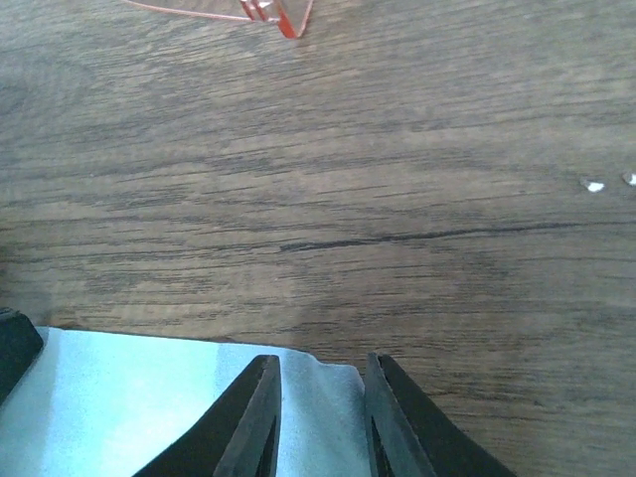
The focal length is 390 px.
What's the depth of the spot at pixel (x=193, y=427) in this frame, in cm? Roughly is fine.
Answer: It's roughly 6 centimetres from the lens.
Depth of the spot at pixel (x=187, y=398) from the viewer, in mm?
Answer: Close to 113 millimetres.
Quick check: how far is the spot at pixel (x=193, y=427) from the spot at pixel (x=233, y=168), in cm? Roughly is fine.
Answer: Roughly 8 centimetres in a straight line.
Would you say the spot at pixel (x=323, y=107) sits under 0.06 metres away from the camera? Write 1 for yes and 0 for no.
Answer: 0
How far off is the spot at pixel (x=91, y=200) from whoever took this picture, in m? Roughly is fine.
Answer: Roughly 0.14 metres from the viewpoint.
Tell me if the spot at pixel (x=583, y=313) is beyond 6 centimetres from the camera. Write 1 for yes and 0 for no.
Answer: 1
